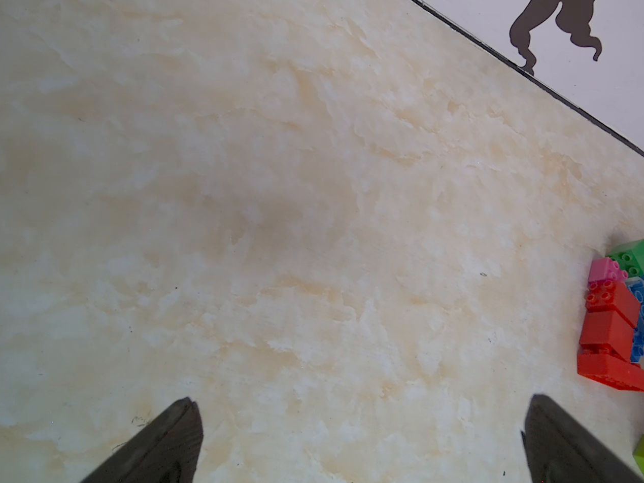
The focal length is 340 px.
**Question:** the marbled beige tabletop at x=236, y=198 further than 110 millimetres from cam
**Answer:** Yes.

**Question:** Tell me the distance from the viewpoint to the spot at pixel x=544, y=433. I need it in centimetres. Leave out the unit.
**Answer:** 8.3

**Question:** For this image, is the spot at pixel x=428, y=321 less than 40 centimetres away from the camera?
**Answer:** Yes.

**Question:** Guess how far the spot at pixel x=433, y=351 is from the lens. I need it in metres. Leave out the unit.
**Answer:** 0.289

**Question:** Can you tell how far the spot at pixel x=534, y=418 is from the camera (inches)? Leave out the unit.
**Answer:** 3.5

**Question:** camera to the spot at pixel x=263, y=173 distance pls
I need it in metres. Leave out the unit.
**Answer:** 0.283

